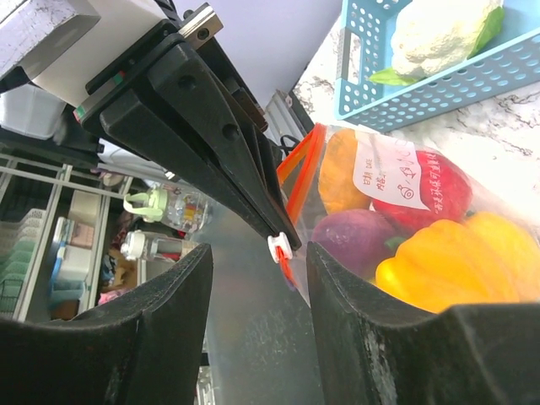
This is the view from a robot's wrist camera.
The distance separating the white cauliflower @ (437, 31) from the fingertips is 32.3 cm.
The lateral offset of the blue basket @ (507, 67) from the gripper fingertips is 22.1 cm right.
Looking down the gripper's axis, the fingertips are behind the blue basket @ (507, 67) by 20.3 cm.
